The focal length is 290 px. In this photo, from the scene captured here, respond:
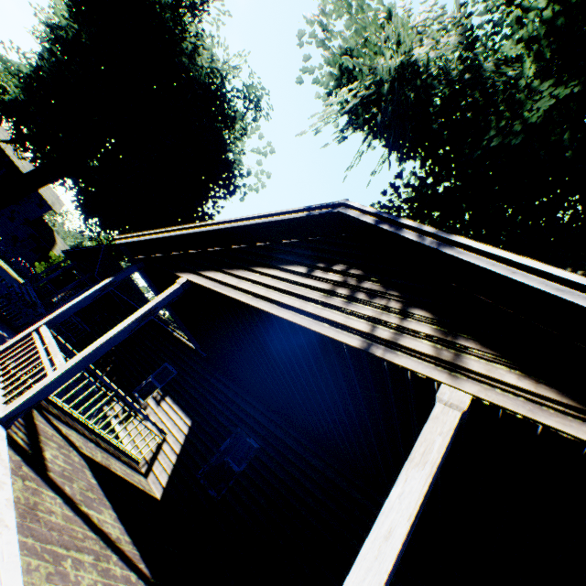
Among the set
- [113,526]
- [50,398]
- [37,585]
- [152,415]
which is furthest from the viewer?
[152,415]

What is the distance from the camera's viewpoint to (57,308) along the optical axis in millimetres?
17453

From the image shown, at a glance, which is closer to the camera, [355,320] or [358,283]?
[355,320]

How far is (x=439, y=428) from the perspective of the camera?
7.72 ft

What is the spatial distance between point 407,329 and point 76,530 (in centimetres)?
502

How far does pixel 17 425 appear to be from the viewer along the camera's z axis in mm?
4797

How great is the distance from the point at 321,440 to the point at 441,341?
513 cm

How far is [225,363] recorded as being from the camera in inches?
349

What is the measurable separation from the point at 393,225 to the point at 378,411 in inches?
97.6

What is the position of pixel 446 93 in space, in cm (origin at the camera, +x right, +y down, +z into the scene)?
(400, -520, 765)

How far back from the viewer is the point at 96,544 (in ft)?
13.2

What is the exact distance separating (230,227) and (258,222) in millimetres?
671

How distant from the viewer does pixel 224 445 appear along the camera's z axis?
328 inches

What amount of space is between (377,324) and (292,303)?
1282 millimetres

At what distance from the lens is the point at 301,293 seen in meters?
4.30

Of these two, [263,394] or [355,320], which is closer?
[355,320]

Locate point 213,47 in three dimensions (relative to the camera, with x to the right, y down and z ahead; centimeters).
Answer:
(-686, -2130, 2539)

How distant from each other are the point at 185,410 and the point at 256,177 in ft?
92.3

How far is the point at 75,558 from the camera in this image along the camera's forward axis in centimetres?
347

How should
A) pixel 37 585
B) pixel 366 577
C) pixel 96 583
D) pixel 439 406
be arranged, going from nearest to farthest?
pixel 366 577 → pixel 439 406 → pixel 37 585 → pixel 96 583

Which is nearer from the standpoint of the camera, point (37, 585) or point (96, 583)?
point (37, 585)

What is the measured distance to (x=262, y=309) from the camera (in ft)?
14.0

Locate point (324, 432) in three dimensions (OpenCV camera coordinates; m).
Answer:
(0.68, 3.03, 6.35)
